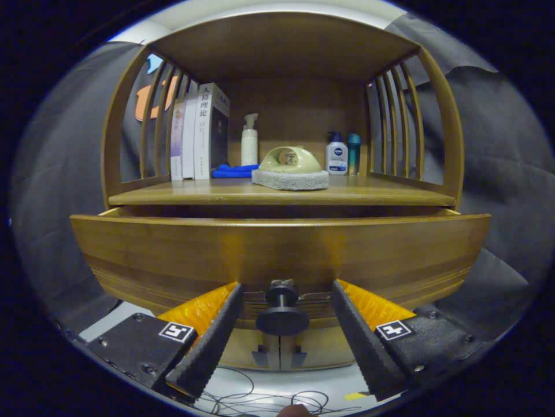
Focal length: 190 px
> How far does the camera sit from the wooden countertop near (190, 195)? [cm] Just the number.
19.1
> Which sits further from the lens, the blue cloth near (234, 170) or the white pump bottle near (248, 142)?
white pump bottle
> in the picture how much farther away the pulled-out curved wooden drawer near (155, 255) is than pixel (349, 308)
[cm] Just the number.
4.3
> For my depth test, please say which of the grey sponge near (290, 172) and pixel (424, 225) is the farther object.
grey sponge near (290, 172)
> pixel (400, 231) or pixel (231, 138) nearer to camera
pixel (400, 231)
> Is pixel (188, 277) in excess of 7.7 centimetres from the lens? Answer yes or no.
Yes.
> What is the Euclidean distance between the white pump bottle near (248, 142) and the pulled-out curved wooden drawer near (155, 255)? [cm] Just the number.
40.8
